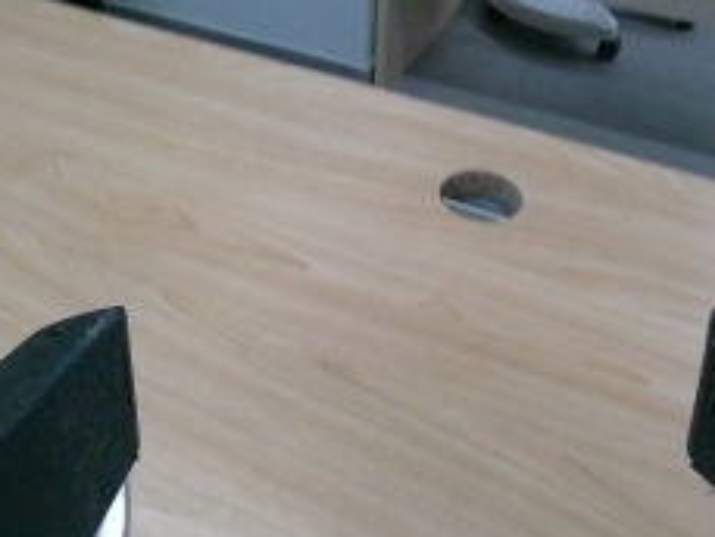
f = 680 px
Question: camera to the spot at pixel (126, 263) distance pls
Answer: Its depth is about 35.8 centimetres.

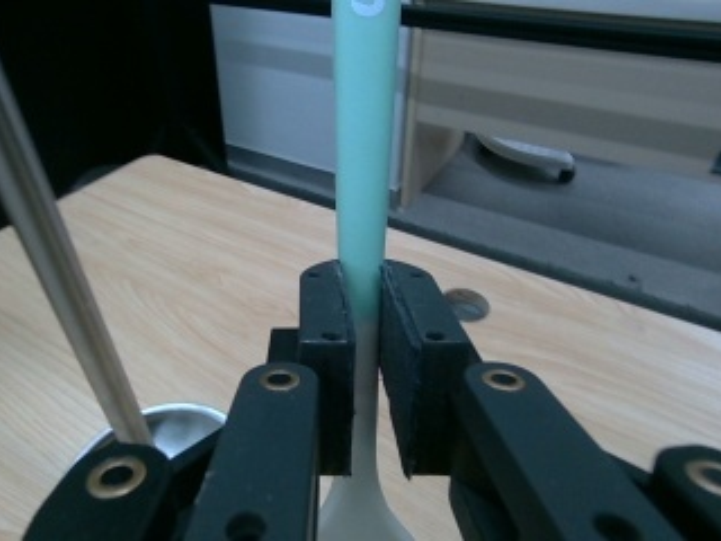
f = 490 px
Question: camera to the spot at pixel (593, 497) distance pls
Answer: Its depth is about 5.2 centimetres.

